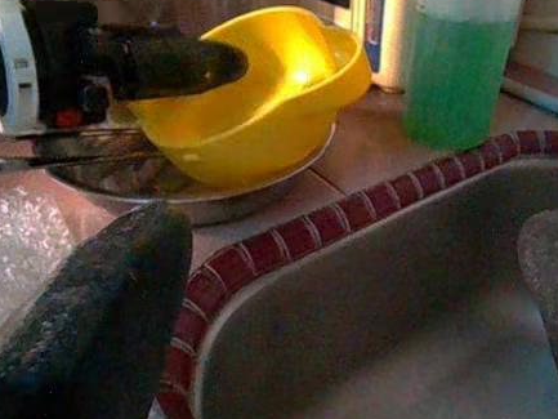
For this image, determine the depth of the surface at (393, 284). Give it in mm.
around 323 mm
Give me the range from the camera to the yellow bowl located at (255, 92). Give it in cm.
around 31.0 cm
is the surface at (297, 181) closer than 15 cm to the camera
no
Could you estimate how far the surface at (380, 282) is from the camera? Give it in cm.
around 31.6 cm
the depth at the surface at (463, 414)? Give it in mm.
around 343 mm
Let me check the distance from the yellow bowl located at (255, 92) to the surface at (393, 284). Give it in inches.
around 5.8 in
